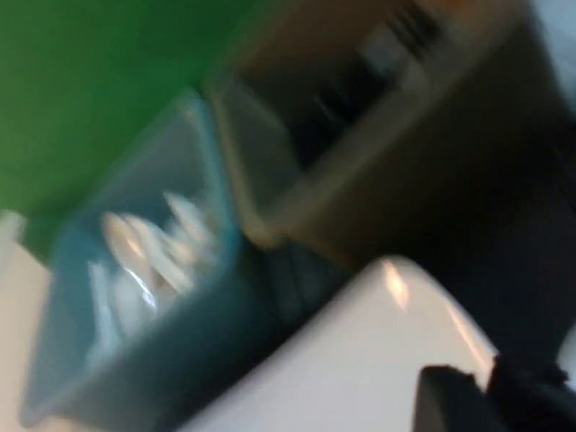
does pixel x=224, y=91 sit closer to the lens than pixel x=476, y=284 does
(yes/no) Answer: No.
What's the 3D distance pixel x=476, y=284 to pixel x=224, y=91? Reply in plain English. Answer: roughly 0.280 m
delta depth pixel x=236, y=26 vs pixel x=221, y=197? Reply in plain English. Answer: Pixel x=236, y=26 is 0.145 m farther back.
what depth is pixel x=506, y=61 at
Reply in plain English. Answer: 0.376 m or so.
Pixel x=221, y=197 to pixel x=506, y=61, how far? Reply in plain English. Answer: ~0.212 m
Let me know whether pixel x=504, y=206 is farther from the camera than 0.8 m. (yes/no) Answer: No.
